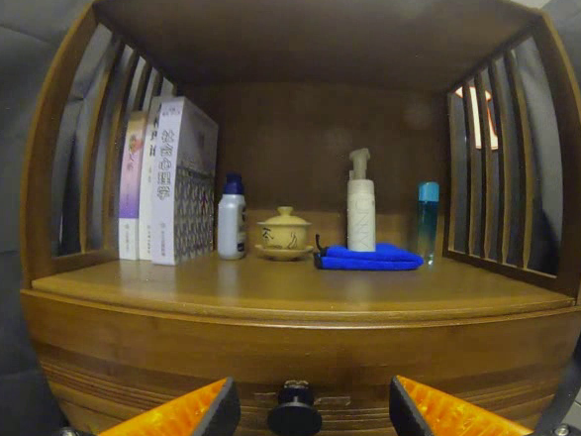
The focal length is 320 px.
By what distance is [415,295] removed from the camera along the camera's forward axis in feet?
0.907

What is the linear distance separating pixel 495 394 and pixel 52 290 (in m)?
0.426

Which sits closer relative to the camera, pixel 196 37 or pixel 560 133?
pixel 560 133

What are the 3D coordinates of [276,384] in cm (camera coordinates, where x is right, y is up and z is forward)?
(-1.3, -14.6, 21.8)

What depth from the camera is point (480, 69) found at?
1.354ft

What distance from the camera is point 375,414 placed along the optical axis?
212 millimetres

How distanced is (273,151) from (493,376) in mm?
533

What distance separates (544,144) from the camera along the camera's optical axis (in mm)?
289

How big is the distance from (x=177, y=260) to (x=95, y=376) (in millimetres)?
213

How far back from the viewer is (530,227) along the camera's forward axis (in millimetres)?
316

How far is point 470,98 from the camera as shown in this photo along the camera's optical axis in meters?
0.459

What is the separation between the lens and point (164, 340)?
22.2 cm

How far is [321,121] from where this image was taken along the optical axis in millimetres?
595

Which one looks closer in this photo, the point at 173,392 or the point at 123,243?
the point at 173,392

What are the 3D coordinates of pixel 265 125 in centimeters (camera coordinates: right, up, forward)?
(-4.9, 20.4, 59.8)

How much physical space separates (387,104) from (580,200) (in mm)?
447

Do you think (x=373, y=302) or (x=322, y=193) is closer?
(x=373, y=302)
